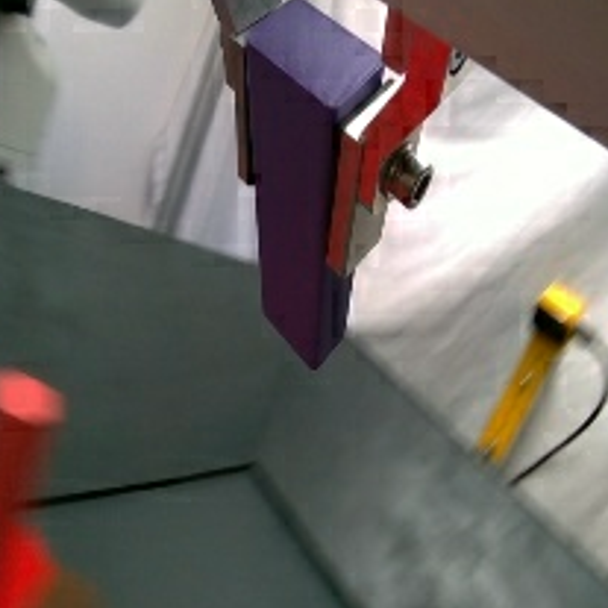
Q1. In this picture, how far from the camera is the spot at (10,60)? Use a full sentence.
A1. Looking through the camera, the spot at (10,60) is about 480 mm away.

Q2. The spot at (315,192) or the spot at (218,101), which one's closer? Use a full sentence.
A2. Comparing the spot at (218,101) with the spot at (315,192), the nearer to the camera is the spot at (315,192).

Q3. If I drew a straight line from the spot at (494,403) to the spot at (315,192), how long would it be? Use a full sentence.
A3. The segment joining the spot at (494,403) and the spot at (315,192) has a length of 614 mm.

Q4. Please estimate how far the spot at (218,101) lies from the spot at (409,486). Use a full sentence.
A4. The spot at (218,101) and the spot at (409,486) are 729 mm apart.

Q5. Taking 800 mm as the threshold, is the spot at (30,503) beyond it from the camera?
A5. Nope.

